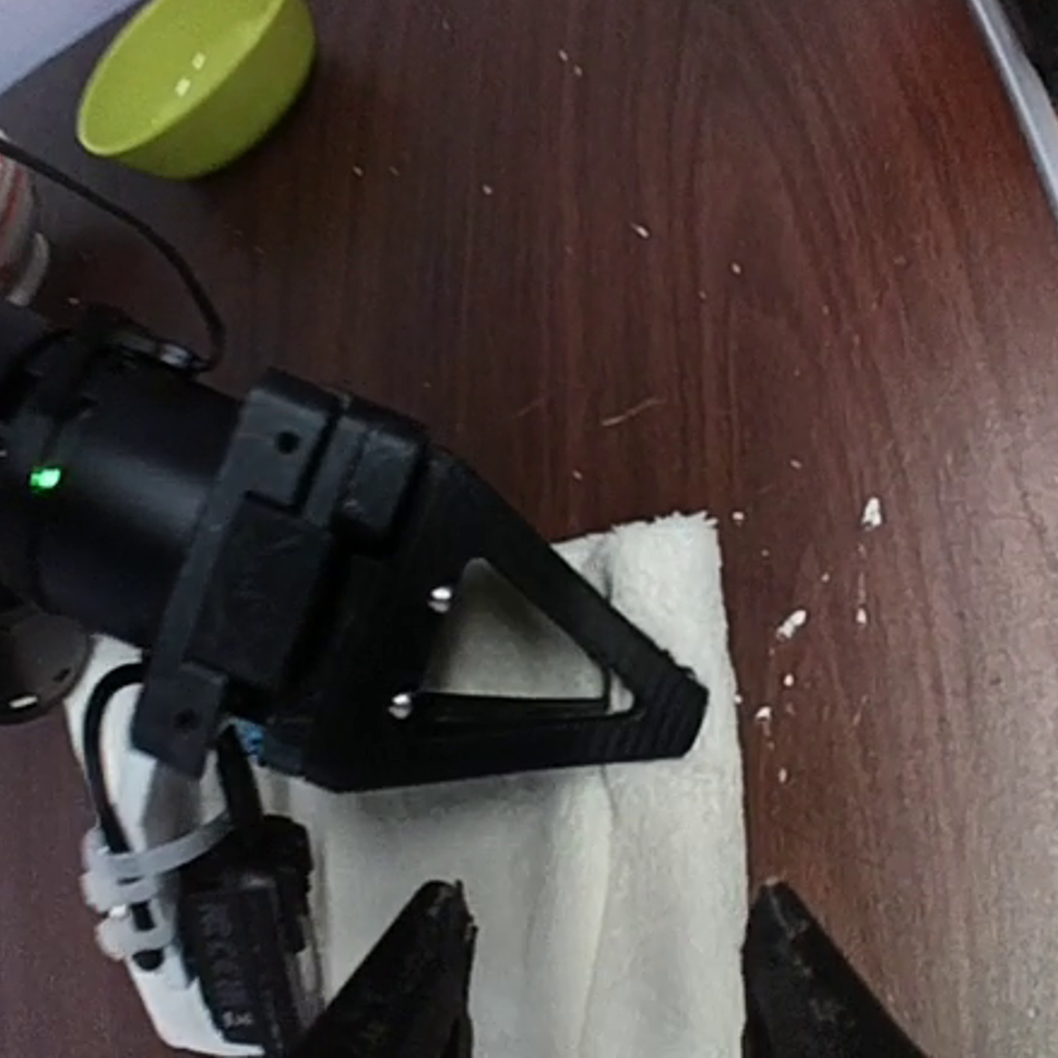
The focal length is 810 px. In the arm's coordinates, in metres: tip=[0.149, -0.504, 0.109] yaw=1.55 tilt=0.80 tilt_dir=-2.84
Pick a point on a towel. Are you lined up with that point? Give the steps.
Towel: pixel (604, 871)
Going straight down, the gripper lands at: (723, 850)
Gap right in the picture: about -0.029 m
Gap up in the picture: about -0.006 m
Picture right, in the arm's axes = (cos(yaw), sin(yaw)) = (cos(1.55), sin(1.55)) = (0.021, 1.000)
Picture up, in the arm's axes = (-sin(yaw), cos(yaw)) = (-1.000, 0.021)
Move = gap right * picture right + gap up * picture up = -0.029 * (0.021, 1.000) + (-0.006) * (-1.000, 0.021) = (0.005, -0.029) m
Target = tip + move = (0.149, -0.504) + (0.005, -0.029) = (0.154, -0.533) m
Length of the move = sqrt(0.005^2 + (-0.029)^2) = 0.029 m
Lined up (within 0.02 m)? 0.029 >= 0.02, so no
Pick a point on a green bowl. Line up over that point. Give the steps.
Green bowl: pixel (181, 119)
Going straight down, the gripper lands at: (723, 850)
Gap right in the picture: about -0.170 m
Gap up in the picture: about 0.230 m
Picture right, in the arm's axes = (cos(yaw), sin(yaw)) = (cos(1.55), sin(1.55)) = (0.021, 1.000)
Picture up, in the arm's axes = (-sin(yaw), cos(yaw)) = (-1.000, 0.021)
Move = gap right * picture right + gap up * picture up = -0.170 * (0.021, 1.000) + 0.230 * (-1.000, 0.021) = (-0.234, -0.165) m
Target = tip + move = (0.149, -0.504) + (-0.234, -0.165) = (-0.085, -0.669) m
Length of the move = sqrt((-0.234)^2 + (-0.165)^2) = 0.286 m
Lined up already (within 0.02 m)? 0.286 >= 0.02, so no
